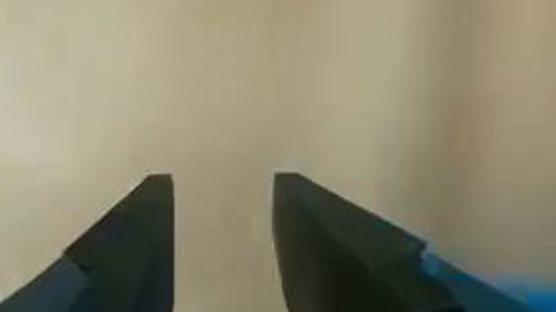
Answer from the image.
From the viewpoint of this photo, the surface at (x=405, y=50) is 8.9 inches away.
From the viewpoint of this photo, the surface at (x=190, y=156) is 8.3 inches away.
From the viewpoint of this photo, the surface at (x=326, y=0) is 8.7 inches away.
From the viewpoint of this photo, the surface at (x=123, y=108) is 8.1 inches away.
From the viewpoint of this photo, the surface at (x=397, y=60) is 8.9 inches away.
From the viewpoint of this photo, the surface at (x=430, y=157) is 8.9 inches away.
